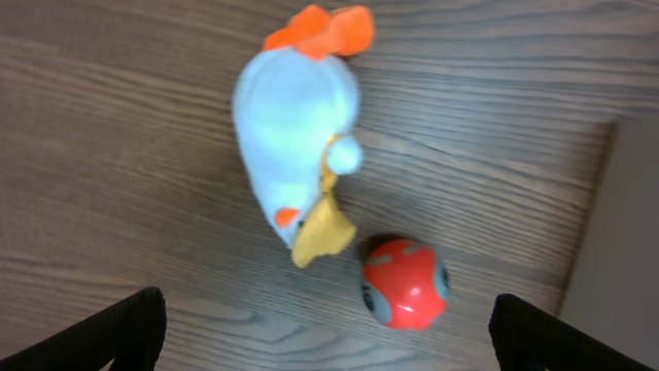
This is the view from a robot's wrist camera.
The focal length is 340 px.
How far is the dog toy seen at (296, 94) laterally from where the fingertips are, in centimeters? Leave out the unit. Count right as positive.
-1.7
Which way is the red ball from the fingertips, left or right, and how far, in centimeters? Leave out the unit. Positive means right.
4.5
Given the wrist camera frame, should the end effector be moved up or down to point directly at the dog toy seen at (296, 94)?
up
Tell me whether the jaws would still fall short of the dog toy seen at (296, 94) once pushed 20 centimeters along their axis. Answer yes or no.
no
